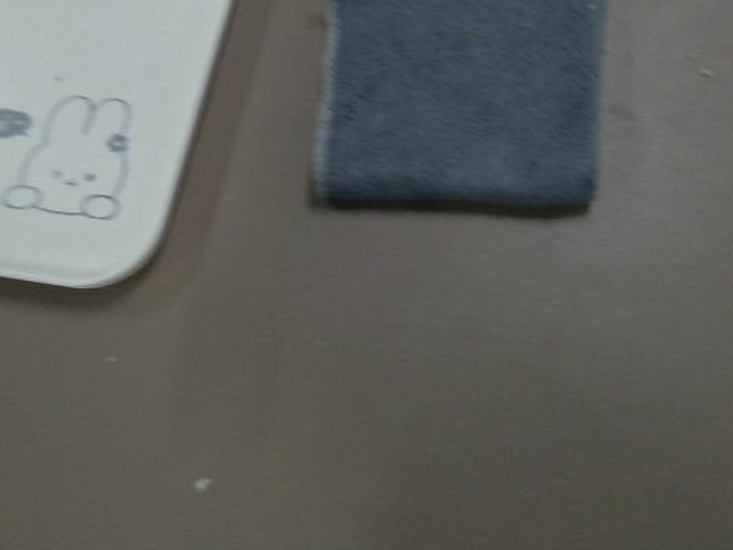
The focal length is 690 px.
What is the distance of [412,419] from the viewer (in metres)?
0.275

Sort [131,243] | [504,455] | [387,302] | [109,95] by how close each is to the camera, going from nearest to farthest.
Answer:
[504,455] → [387,302] → [131,243] → [109,95]

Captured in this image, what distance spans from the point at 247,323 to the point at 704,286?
0.189m

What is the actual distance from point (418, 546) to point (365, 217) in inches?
5.40

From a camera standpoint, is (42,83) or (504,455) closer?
(504,455)

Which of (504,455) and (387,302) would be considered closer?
(504,455)

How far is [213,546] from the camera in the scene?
0.884 ft

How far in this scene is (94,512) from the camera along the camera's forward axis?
11.00 inches

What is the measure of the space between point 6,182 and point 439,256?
0.211 metres

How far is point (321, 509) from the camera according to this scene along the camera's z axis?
0.882ft

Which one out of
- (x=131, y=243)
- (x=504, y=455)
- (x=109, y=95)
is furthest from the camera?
(x=109, y=95)

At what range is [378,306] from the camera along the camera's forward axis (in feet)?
0.955

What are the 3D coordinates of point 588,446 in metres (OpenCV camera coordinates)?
(0.085, 0.066, 0.264)

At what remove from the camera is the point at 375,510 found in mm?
266

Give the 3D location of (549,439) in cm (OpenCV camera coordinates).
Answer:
(7.1, 6.4, 26.6)

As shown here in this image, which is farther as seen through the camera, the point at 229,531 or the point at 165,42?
the point at 165,42

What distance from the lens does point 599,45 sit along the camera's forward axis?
0.308 metres

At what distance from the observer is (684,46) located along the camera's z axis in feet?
1.020

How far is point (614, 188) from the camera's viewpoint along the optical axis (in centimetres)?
29.4

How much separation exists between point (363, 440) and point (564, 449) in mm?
78

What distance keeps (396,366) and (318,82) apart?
0.142 m

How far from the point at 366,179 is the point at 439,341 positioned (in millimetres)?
76

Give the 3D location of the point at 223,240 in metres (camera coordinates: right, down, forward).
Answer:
(-0.064, -0.016, 0.309)
